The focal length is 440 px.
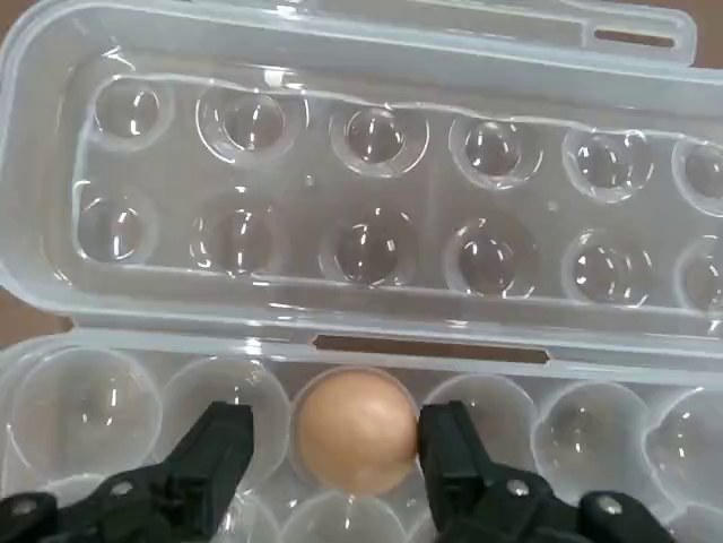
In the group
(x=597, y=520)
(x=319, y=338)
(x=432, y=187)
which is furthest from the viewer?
(x=432, y=187)

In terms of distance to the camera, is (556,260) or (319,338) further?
(556,260)

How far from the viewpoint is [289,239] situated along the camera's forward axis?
164 millimetres

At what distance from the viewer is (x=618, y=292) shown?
0.174 metres

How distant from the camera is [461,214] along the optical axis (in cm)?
17.0

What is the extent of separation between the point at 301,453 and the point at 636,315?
0.140 m

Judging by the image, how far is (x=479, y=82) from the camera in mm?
169

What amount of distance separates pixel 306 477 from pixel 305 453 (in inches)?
0.61

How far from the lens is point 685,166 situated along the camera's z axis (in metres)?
0.179

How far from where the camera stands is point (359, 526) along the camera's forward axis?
166mm

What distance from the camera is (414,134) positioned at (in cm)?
17.0

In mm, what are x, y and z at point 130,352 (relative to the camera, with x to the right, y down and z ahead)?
(-82, 27, 153)

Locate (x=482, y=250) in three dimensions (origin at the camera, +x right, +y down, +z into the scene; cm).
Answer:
(4.6, -1.0, 17.0)

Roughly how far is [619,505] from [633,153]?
146mm

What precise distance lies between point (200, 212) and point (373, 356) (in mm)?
83

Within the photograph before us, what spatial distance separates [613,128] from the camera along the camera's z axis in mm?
177

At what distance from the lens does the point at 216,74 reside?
16.4 centimetres

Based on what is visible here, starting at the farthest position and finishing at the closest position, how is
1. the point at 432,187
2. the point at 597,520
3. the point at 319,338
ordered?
the point at 432,187 > the point at 319,338 > the point at 597,520

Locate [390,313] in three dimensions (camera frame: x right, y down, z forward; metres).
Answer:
(0.009, 0.014, 0.163)

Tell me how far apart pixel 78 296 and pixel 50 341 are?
0.016 metres

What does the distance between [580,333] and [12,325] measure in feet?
0.720

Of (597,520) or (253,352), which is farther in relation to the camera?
(253,352)
